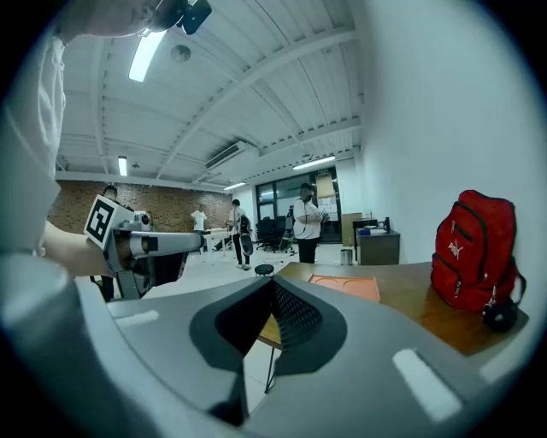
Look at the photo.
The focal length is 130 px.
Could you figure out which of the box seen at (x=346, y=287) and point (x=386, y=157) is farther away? point (x=386, y=157)
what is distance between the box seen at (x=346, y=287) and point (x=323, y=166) about 13.7 ft
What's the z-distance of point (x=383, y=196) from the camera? about 5.3 ft
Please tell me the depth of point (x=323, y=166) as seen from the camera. about 12.7 ft
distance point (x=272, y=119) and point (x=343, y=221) about 10.0 ft
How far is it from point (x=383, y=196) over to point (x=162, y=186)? about 19.6 ft
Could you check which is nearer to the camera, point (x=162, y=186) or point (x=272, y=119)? point (x=272, y=119)
